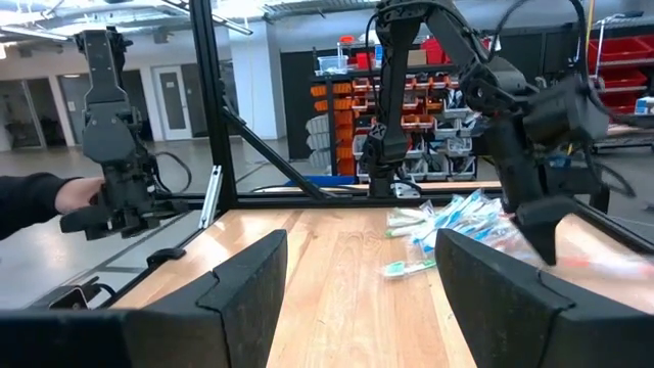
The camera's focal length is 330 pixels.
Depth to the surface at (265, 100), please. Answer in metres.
Approx. 5.10 m

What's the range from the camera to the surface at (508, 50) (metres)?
Approx. 3.96 m

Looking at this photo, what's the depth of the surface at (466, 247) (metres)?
Approx. 0.09 m

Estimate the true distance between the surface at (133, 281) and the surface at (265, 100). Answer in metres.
Approx. 4.88 m

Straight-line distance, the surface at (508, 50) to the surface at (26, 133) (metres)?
Approx. 6.65 m

